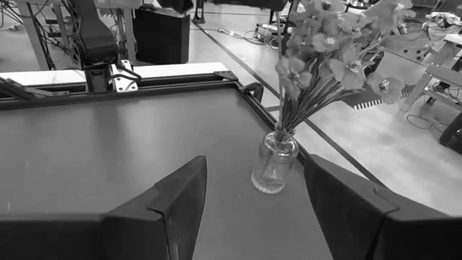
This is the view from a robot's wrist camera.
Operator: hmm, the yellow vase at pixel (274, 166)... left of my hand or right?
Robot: right
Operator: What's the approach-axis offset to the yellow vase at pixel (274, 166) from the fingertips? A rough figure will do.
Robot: 25 cm
